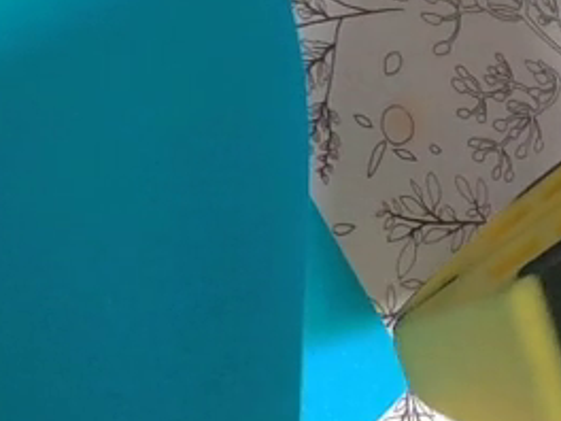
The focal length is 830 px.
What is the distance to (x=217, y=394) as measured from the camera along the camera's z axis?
134 millimetres

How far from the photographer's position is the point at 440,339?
13.5cm

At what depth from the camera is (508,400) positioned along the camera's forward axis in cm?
12.7

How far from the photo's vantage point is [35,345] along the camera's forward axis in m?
0.132

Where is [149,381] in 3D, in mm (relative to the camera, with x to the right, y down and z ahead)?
(-21, 28, 135)

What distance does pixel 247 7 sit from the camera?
14.3 centimetres

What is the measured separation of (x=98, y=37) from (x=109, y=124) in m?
0.015

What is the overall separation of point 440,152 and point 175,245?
0.077 metres

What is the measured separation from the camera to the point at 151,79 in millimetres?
141

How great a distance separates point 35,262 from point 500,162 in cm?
11.5

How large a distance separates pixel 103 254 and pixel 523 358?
68 millimetres

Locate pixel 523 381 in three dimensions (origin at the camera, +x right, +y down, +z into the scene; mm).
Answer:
(36, 25, 122)

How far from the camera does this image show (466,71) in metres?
0.196

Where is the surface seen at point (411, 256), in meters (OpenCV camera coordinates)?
(0.029, 0.010, 0.181)

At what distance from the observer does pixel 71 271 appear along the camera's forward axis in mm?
135

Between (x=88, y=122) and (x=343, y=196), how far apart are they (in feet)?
0.191

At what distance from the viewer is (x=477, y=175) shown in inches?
7.65
